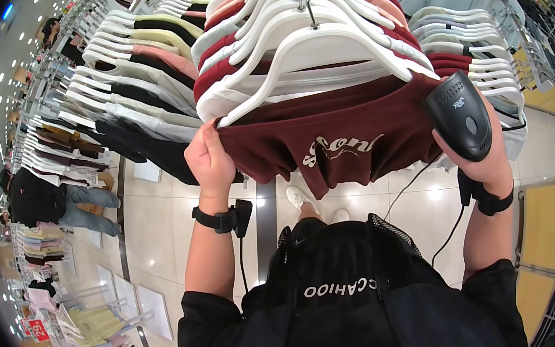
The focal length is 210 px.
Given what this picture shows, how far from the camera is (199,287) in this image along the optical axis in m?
0.31

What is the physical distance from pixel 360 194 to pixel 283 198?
0.52 meters

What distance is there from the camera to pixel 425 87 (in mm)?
163

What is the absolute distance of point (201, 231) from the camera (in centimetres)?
33.3

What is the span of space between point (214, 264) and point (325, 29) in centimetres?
36.4

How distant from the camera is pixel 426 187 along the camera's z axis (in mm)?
1211

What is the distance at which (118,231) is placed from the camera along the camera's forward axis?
154.6cm

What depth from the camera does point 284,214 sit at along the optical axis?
138.8 centimetres

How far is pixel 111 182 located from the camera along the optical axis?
1.70 metres

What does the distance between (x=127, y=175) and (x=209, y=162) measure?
197.1 cm

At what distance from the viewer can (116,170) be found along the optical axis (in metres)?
1.74

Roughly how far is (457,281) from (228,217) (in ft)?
1.51

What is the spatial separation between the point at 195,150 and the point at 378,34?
11.33 inches

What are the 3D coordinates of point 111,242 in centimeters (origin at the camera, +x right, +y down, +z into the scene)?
(-179.4, 74.7, 163.6)

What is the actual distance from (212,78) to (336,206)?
1191 millimetres

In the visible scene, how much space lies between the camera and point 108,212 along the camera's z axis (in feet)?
5.50

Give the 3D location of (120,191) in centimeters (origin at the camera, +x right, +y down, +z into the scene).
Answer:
(-159.7, 18.5, 169.7)

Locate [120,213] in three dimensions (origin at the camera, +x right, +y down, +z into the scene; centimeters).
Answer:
(-159.7, 41.0, 167.2)
